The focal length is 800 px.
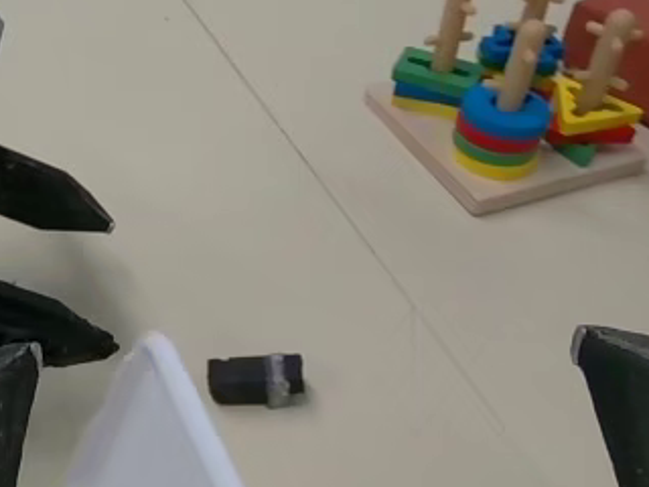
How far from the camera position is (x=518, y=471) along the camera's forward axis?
324 mm

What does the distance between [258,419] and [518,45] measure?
0.24 m

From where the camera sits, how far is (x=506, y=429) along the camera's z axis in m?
0.34

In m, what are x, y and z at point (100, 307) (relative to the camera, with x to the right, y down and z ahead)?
(-0.101, 0.029, 0.353)

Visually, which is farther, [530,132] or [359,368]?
[530,132]

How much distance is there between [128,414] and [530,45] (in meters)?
0.29

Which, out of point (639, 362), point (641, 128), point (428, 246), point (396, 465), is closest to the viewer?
point (639, 362)

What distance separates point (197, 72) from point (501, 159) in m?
0.20

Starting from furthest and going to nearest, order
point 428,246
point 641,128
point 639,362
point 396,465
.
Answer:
point 641,128, point 428,246, point 396,465, point 639,362

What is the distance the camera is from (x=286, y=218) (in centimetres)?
42.4

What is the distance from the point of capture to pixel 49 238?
382 mm

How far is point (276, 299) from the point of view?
376 mm

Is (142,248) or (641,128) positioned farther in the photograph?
(641,128)

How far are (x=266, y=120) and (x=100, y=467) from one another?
283 mm

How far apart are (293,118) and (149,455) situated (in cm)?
30.6

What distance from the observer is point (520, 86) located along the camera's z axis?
44.0 cm

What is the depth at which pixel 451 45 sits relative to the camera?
48.1 centimetres

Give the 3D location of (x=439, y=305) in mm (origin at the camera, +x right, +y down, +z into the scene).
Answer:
(54, 30, 391)

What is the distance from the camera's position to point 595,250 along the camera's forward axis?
0.44m

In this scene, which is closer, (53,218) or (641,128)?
(53,218)

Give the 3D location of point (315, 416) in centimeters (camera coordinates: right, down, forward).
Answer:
(-0.4, 7.1, 32.8)

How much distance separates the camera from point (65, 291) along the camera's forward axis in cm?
35.7

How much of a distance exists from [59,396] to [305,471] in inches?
4.04
